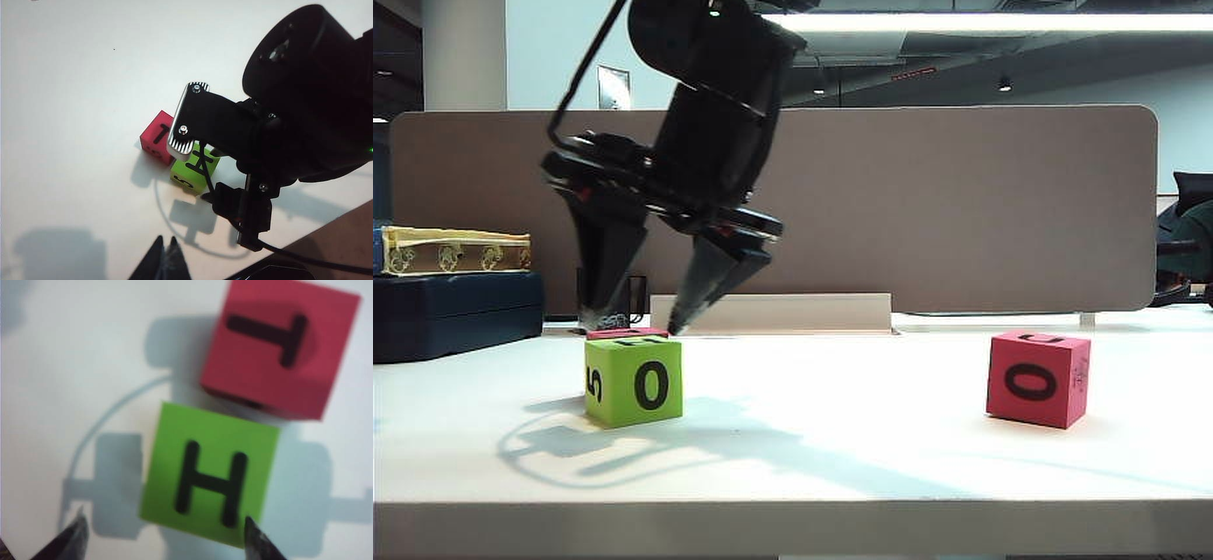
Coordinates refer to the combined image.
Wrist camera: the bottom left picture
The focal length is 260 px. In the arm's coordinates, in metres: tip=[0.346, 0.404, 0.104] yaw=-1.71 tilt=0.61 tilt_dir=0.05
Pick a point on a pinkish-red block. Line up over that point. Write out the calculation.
Pinkish-red block: at (279, 346)
Going straight down, the gripper lands at: (175, 507)
Offset right in the picture ≈ 0.043 m
Offset up in the picture ≈ 0.068 m
Picture right, in the arm's axes = (cos(yaw), sin(yaw)) = (cos(-1.71), sin(-1.71)) = (-0.139, -0.990)
Picture up, in the arm's axes = (-sin(yaw), cos(yaw)) = (0.990, -0.139)
Move = offset right × picture right + offset up × picture up = 0.043 × (-0.139, -0.990) + 0.068 × (0.990, -0.139) = (0.061, -0.052) m
New position = tip + move = (0.346, 0.404) + (0.061, -0.052) = (0.407, 0.352) m
Length of the move = √(0.061² + (-0.052)²) = 0.080 m
Already lined up (within 0.02 m)? 0.080 ≥ 0.02, so no
